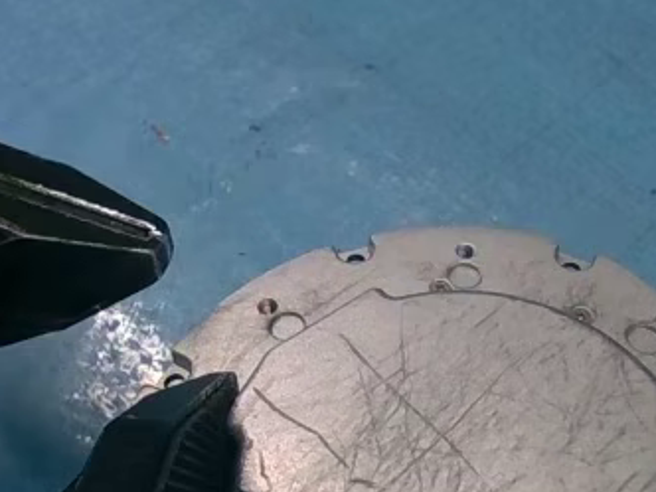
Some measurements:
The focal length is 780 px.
Is the point at column 587, row 22 nearer than 500 mm to the camera or not? Yep
Is the point at column 560, row 48 nearer than 400 mm to the camera or not? Yep
Is the point at column 435, row 447 nearer than 200 mm to the camera or not? Yep
Is the point at column 437, row 119 nearer than 300 mm to the camera or not? Yep
Is the point at column 526, row 386 nearer than 200 mm to the camera or not? Yep
Is the point at column 89, row 34 nearer than 100 mm to the camera or not? Nope
Depth of the point at column 153, row 240 from the viewer (millimetres)? 113 mm
Estimate how far the point at column 587, row 22 lies from the point at column 89, row 34 in the physical scene. (in millimetres) 147 mm
